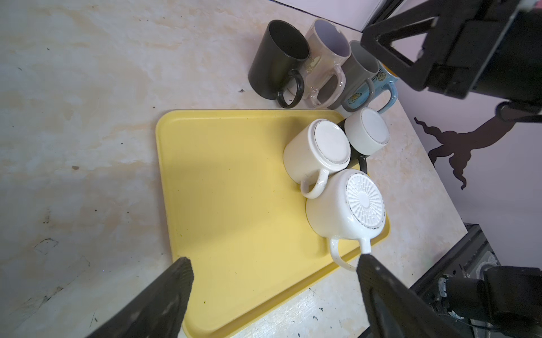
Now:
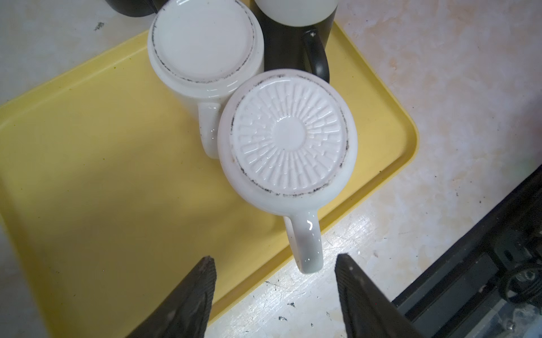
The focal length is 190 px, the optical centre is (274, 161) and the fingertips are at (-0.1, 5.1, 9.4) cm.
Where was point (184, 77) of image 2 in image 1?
[322, 154]
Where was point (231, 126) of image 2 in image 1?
[345, 186]
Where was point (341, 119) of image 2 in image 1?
[382, 202]
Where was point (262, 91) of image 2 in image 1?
[356, 177]
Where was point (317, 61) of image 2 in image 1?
[364, 171]
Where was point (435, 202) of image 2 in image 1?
[393, 266]
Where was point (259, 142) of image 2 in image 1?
[354, 198]
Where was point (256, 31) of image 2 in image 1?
[349, 150]
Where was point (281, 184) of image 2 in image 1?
[362, 220]
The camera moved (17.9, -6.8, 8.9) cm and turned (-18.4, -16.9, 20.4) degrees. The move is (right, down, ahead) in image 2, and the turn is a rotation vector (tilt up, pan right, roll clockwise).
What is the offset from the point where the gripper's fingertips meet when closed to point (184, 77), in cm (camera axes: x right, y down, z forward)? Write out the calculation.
Same point in image 1: (322, 154)
Lens distortion: small
Corrected for the turn = (322, 154) rotated by (18.4, 16.9, -20.4) degrees = (376, 53)
Disparity in x = 376 - 184 = 192 px
Pixels from centre = 376 - 274 = 102 px
Depth = (focal length * move right - pixels from centre * move ahead) / disparity = (190 * 17.9 - 102 * 8.9) / 192 = (3401 - 907.8) / 192 = 2493.2 / 192 = 13.0 cm
Right of the camera ~ -6.2 cm
Down from the camera ~ -5.4 cm
Offset = (right, down, depth) - fingertips = (-6.2, -5.4, 13.0) - (-0.1, 5.1, 9.4) = (-6.1, -10.5, 3.6) cm
Between the fingers? no
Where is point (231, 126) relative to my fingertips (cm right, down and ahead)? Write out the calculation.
Same point in image 1: (345, 186)
Lens distortion: small
Corrected for the turn = (345, 186) rotated by (18.4, 16.9, -20.4) degrees = (416, 80)
Disparity in x = 416 - 231 = 185 px
Pixels from centre = 416 - 274 = 142 px
Depth = (focal length * move right - pixels from centre * move ahead) / disparity = (190 * 17.9 - 142 * 8.9) / 185 = (3401 - 1263.8) / 185 = 2137.2 / 185 = 11.6 cm
Right of the camera = (x - centre x) * depth / focal length = (231 - 274) * 11.6 / 190 = -2.6 cm
Down from the camera = (y - centre y) * depth / focal length = (126 - 161) * 11.6 / 190 = -2.1 cm
Offset = (right, down, depth) - fingertips = (-2.6, -2.1, 11.6) - (-0.1, 5.1, 9.4) = (-2.5, -7.2, 2.2) cm
Between the fingers? no
